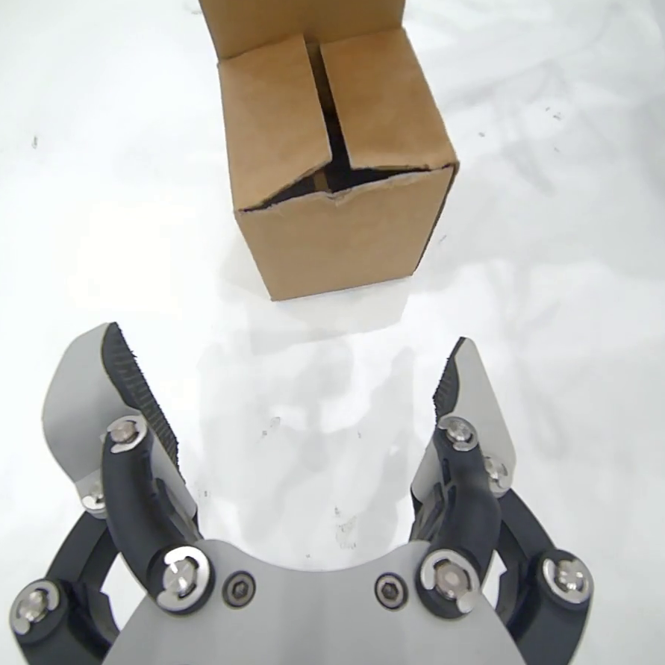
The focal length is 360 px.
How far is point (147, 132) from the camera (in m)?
0.239
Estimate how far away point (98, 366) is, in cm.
8.1
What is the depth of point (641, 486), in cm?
17.0
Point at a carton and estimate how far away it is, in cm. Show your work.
Location: (338, 62)
Edge pixels: (224, 121), (426, 81)
Size in pixels = √((426 - 224)² + (121 - 81)²) = 206 px
Real size ≈ 8.0 cm
Distance = focal length × real size / size in pixels = 360 × 8.0 / 206 = 14.0 cm
